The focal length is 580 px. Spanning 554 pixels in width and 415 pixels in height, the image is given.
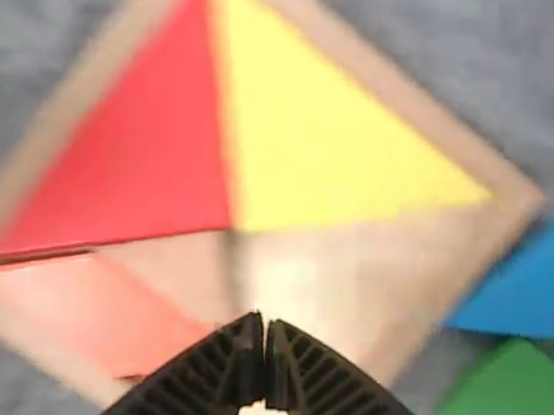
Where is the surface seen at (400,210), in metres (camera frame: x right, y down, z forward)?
(0.035, 0.001, 0.162)

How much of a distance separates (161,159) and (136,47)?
30 mm

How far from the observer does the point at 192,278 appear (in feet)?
0.53

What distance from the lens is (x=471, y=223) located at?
6.37 inches

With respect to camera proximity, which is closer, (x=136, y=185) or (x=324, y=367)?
(x=324, y=367)

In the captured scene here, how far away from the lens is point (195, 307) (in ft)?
0.54

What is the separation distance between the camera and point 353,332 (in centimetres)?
16.6

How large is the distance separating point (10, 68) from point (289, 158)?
80mm

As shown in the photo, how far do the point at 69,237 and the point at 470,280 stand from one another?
11.2cm

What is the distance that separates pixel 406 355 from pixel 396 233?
3.5 cm

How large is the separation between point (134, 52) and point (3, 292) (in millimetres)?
75

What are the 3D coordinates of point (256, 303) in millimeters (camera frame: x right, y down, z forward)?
(-6, 28, 166)

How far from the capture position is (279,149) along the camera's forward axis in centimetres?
15.8

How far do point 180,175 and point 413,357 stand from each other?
87 mm

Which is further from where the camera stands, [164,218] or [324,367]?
[164,218]

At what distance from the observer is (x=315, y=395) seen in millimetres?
100

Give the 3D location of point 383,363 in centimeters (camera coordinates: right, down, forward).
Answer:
(3.1, 4.5, 16.3)

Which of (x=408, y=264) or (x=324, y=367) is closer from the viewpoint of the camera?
(x=324, y=367)

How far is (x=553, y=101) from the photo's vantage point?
16.5 centimetres

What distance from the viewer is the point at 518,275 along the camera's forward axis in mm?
159

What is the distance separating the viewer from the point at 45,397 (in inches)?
6.70
